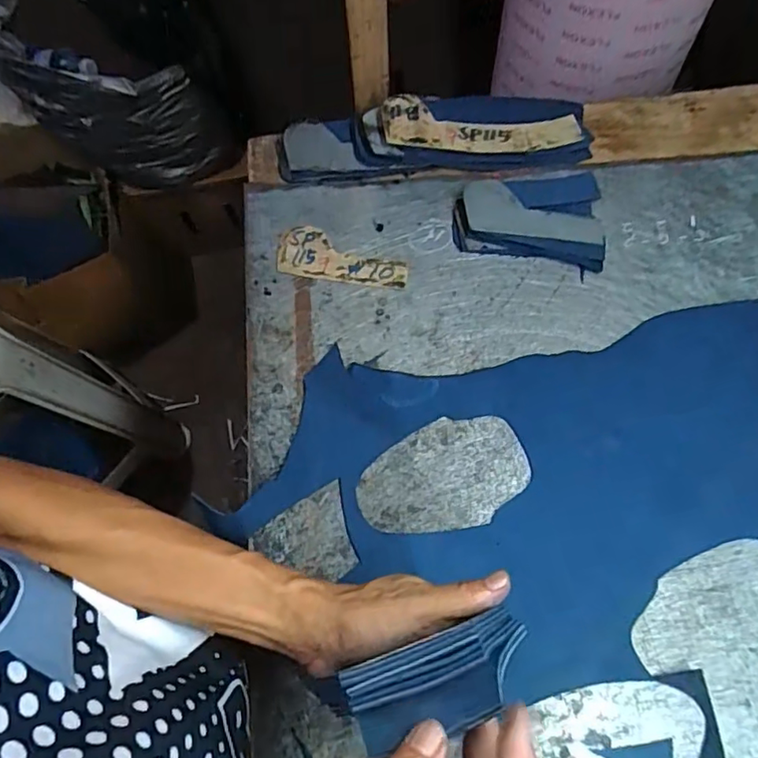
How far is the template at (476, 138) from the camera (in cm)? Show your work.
Edges: (377, 114), (583, 136)
Actual span ≈ 21.4 cm
Apparent span = √((583 − 377)² + (136 − 114)²) = 207 px
Focal length ≈ 570 px
Depth = focal length × actual span / apparent span = 570 × 21.4 / 207 = 58.9 cm
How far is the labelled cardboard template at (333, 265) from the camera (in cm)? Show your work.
Edges: (277, 248), (406, 264)
Actual span ≈ 12.9 cm
Apparent span = √((406 − 277)² + (264 − 248)²) = 130 px
Depth = focal length × actual span / apparent span = 570 × 12.9 / 130 = 56.6 cm
